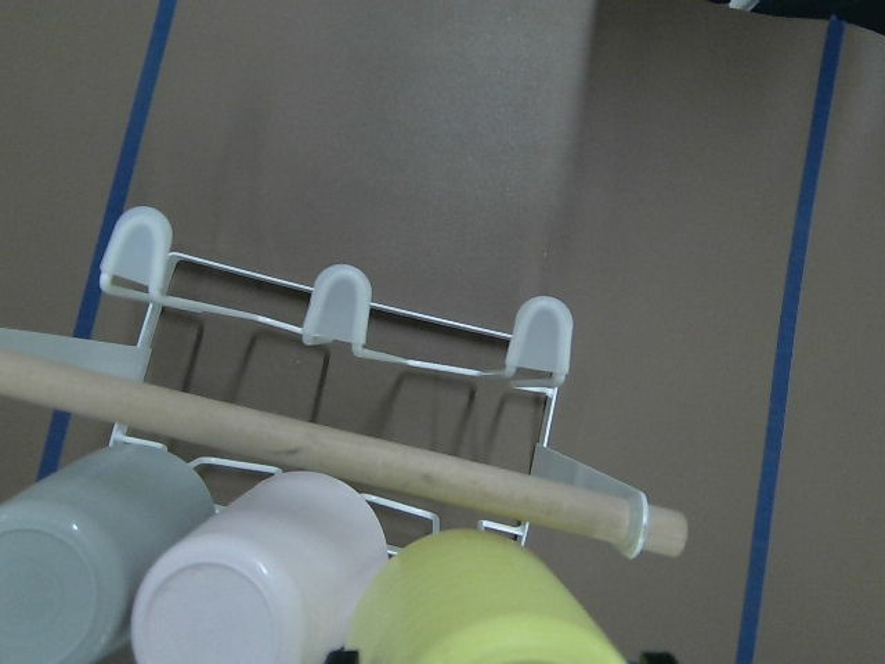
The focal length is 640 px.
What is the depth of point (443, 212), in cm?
37.5
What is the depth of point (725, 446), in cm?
37.0
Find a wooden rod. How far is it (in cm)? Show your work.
Position in the image: (238, 429)
Edges: (307, 468), (317, 425)
Size in pixels = sqrt((317 - 307)**2 + (468 - 425)**2) = 44 px
Real size ~ 1.3 cm
Depth = focal length * real size / size in pixels = 640 * 1.3 / 44 = 18.9 cm
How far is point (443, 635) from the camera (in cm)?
14.2
